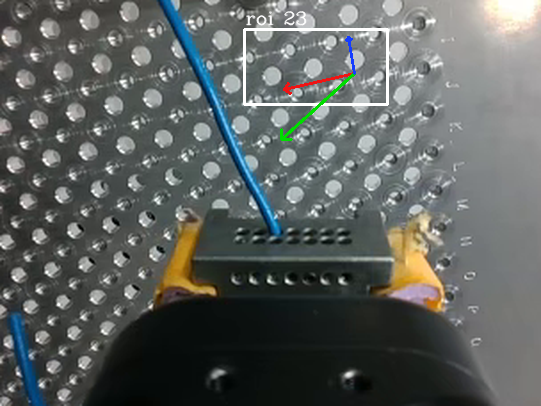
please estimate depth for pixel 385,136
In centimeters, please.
Roughly 29.0 cm.
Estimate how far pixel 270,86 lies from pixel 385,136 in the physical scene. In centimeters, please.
Roughly 6.8 cm.
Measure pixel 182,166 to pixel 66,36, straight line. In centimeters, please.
Roughly 8.3 cm.
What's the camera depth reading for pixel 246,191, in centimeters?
Roughly 28.7 cm.
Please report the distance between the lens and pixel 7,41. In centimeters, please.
Roughly 27.1 cm.
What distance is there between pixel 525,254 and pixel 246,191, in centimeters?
Roughly 16.4 cm.
